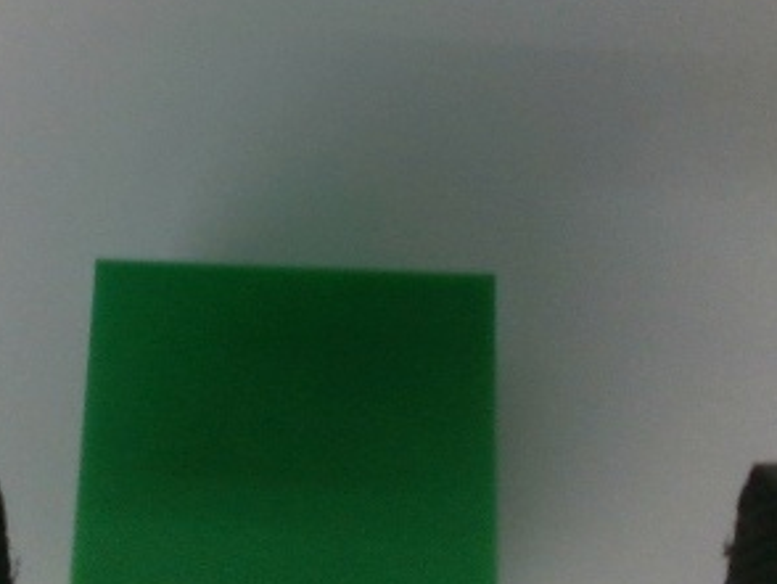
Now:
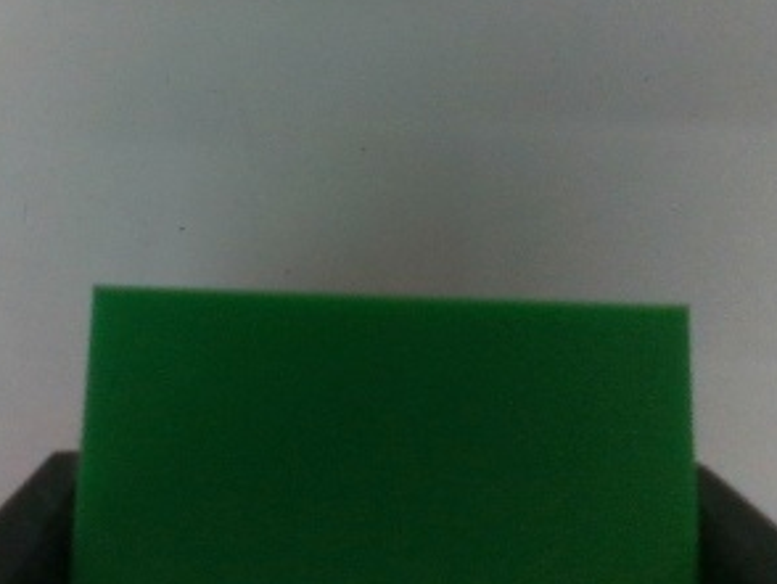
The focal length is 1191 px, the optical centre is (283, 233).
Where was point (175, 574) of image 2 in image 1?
moved
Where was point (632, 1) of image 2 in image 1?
out of view
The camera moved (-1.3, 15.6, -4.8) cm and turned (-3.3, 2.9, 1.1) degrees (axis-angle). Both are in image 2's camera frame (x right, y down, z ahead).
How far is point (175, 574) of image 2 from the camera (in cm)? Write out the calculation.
Same point in image 1: it moved, so can't triangulate
Depth ≈ 10.0 cm
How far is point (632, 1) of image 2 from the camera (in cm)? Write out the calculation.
Same point in image 1: out of view, so can't triangulate
Depth ≈ 21.6 cm
